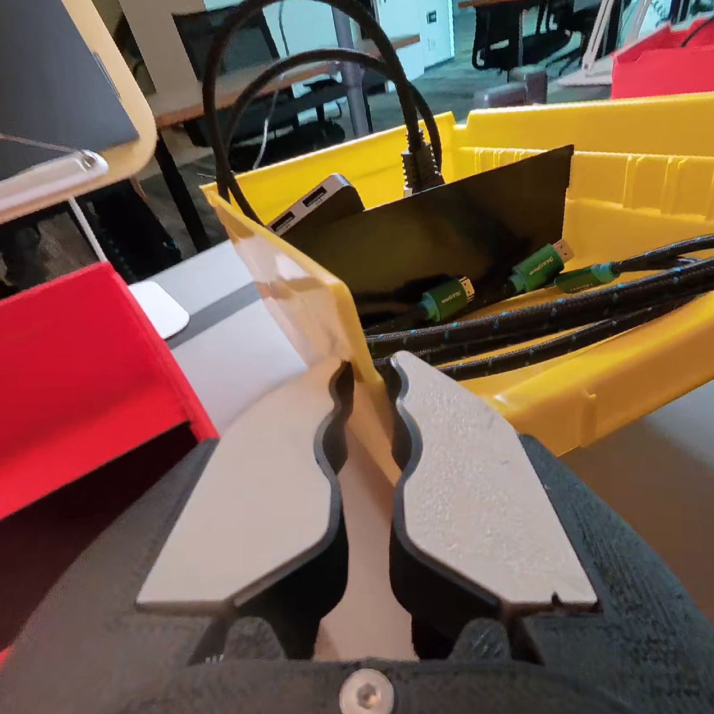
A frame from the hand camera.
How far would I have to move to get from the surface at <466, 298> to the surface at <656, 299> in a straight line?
14.0 cm

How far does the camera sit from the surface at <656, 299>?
13.7 cm

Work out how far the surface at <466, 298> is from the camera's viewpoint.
27.4 cm

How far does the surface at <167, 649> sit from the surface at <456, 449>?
5.8 cm

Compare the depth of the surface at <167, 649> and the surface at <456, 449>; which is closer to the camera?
the surface at <167, 649>

